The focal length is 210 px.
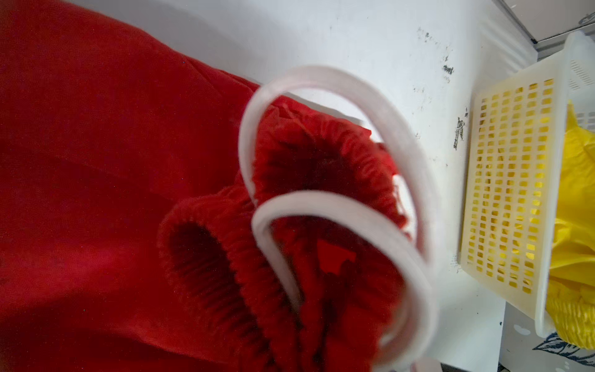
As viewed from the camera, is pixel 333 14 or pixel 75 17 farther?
pixel 333 14

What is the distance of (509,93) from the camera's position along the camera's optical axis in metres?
0.282

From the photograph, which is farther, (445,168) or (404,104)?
(445,168)

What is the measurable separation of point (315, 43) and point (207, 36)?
0.320 ft

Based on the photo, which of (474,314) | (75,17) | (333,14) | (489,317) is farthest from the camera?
(489,317)

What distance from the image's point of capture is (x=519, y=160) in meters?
0.270

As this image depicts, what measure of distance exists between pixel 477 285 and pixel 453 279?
0.094 metres

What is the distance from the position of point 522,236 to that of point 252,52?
1.232 feet

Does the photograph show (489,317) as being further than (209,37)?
Yes

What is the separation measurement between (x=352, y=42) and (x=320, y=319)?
239 millimetres

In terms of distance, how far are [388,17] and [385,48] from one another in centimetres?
3.3

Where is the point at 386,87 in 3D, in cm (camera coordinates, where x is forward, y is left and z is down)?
(24.9, -10.7, -10.5)

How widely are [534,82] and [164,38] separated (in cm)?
40.0

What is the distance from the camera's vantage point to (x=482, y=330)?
1.401 feet

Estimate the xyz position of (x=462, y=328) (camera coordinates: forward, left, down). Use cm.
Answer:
(38.2, -30.4, 25.1)

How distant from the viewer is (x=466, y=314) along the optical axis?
386 millimetres

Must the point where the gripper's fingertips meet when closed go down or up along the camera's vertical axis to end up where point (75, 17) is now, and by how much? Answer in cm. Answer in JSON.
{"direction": "up", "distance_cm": 13.0}

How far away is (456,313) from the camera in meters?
0.368

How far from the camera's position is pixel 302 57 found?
0.634ft

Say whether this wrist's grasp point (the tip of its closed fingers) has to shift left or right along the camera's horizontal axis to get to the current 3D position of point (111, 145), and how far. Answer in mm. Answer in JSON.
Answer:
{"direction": "left", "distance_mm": 100}

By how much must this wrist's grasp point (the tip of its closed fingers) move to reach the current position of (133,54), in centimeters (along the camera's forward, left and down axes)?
(2.5, 9.3, -11.9)

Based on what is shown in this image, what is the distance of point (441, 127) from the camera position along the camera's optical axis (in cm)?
30.7

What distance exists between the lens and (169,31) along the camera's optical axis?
0.463 feet

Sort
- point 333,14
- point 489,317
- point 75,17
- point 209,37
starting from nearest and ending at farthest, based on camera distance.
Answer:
point 75,17, point 209,37, point 333,14, point 489,317

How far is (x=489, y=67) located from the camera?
36.1cm

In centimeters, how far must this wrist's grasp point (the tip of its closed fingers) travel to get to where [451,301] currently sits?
39.8

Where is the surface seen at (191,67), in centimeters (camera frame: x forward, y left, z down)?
(13.8, 6.9, -7.0)
